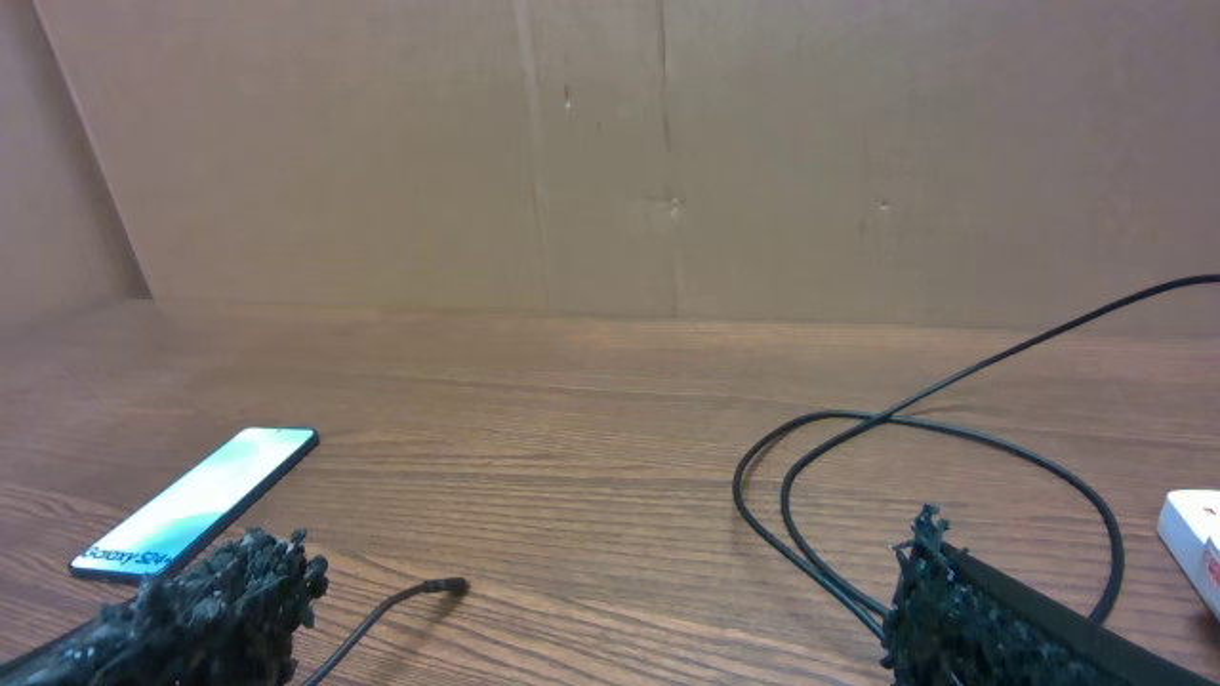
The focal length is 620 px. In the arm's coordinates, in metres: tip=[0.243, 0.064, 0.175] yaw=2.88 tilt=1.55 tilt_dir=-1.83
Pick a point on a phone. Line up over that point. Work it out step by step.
Phone: pixel (145, 549)
Where the gripper would land: below the picture
Offset right in the picture ≈ -0.315 m
Offset up in the picture ≈ 0.224 m
Picture right, in the arm's axes = (cos(yaw), sin(yaw)) = (cos(2.88), sin(2.88)) = (-0.966, 0.259)
Picture up, in the arm's axes = (-sin(yaw), cos(yaw)) = (-0.259, -0.966)
Move = offset right · picture right + offset up · picture up = -0.315 · (-0.966, 0.259) + 0.224 · (-0.259, -0.966) = (0.246, -0.298) m
Target = tip + move = (0.243, 0.064) + (0.246, -0.298) = (0.489, -0.234) m
Distance to move = √(0.246² + (-0.298)²) = 0.386 m
Lined up before the move (within 0.02 m)? 0.386 ≥ 0.02, so no
